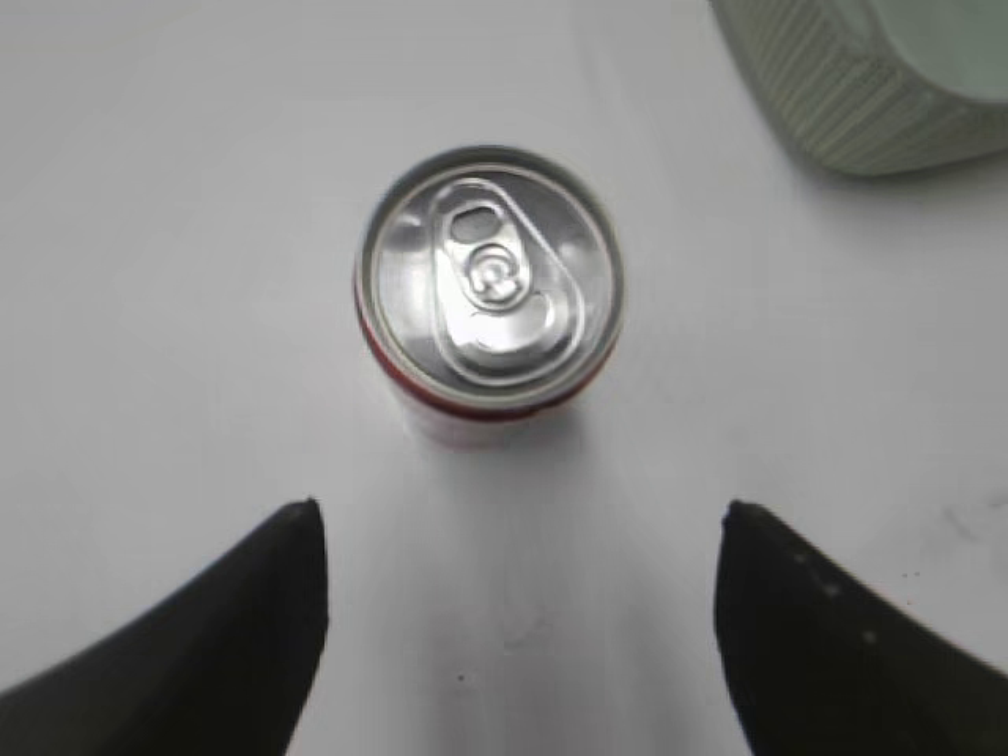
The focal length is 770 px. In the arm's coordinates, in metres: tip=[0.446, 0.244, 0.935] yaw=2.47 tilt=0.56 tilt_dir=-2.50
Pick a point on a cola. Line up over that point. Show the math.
Cola: pixel (490, 287)
Where the gripper would land: (434, 514)
Error right in the image ≈ 0.001 m
Error up in the image ≈ 0.055 m
Image right, in the arm's axes = (cos(yaw), sin(yaw)) = (cos(2.47), sin(2.47)) = (-0.783, 0.622)
Image up, in the arm's axes = (-sin(yaw), cos(yaw)) = (-0.622, -0.783)
Move = error right · image right + error up · image up = 0.001 · (-0.783, 0.622) + 0.055 · (-0.622, -0.783) = (-0.035, -0.042) m
Goal = tip + move = (0.446, 0.244) + (-0.035, -0.042) = (0.411, 0.202) m
Length of the move = √((-0.035)² + (-0.042)²) = 0.055 m
Lined up already (within 0.02 m)? 0.055 ≥ 0.02, so no
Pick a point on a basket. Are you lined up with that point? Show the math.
Basket: pixel (882, 87)
Where the gripper would land: (434, 514)
Error right in the image ≈ 0.155 m
Error up in the image ≈ 0.158 m
Image right, in the arm's axes = (cos(yaw), sin(yaw)) = (cos(2.47), sin(2.47)) = (-0.783, 0.622)
Image up, in the arm's axes = (-sin(yaw), cos(yaw)) = (-0.622, -0.783)
Move = error right · image right + error up · image up = 0.155 · (-0.783, 0.622) + 0.158 · (-0.622, -0.783) = (-0.220, -0.027) m
Goal = tip + move = (0.446, 0.244) + (-0.220, -0.027) = (0.226, 0.217) m
Length of the move = √((-0.220)² + (-0.027)²) = 0.222 m
Lined up (within 0.02 m)? 0.222 ≥ 0.02, so no
